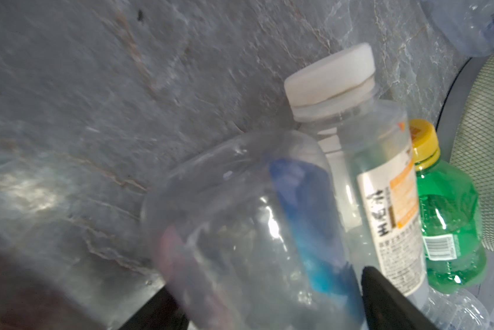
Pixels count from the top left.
<question>Is the left half of the image free of the yellow cap near (x=423, y=132)?</question>
<answer>yes</answer>
<question>Dragging the yellow cap near (x=423, y=132) to the left in the image: away from the centre or toward the centre?</question>
<answer>toward the centre</answer>
